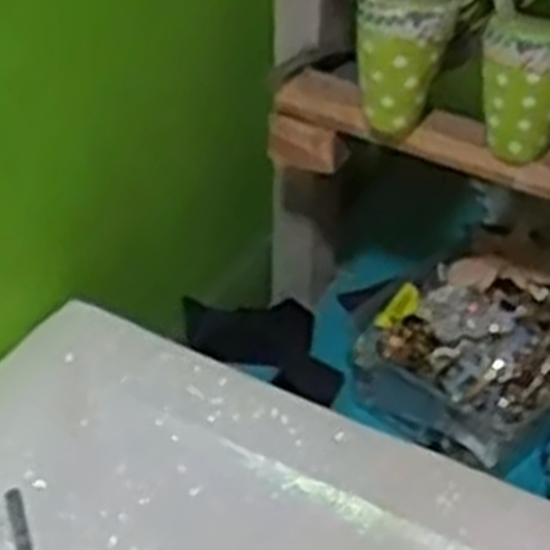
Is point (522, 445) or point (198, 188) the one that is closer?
point (522, 445)

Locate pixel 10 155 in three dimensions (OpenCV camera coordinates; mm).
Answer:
(-160, -72, 797)

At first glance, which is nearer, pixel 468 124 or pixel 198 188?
pixel 468 124

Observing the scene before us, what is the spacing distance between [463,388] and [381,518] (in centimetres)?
21.1

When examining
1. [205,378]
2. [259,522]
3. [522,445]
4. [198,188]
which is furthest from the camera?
[198,188]

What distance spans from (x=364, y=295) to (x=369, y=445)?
334mm

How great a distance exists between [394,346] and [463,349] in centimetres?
5.0

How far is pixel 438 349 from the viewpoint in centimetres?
93.6

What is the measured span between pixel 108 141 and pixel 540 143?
291 millimetres

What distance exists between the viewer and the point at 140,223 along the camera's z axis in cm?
94.6

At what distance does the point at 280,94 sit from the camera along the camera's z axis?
2.885ft

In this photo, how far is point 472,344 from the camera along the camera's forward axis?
3.077 ft

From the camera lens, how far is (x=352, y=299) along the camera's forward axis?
1084 mm

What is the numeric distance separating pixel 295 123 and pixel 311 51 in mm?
58

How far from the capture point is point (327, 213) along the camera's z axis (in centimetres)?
105.2

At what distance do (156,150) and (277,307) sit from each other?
0.562 feet

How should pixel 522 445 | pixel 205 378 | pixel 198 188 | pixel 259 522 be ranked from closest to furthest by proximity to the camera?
1. pixel 259 522
2. pixel 205 378
3. pixel 522 445
4. pixel 198 188

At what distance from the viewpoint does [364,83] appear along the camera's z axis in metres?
0.815

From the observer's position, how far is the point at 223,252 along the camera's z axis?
3.424 ft

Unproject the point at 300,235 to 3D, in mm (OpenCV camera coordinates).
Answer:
(21, -31, 1033)

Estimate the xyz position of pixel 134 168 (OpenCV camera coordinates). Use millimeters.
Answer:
(-98, -74, 919)

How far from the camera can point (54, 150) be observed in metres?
0.834
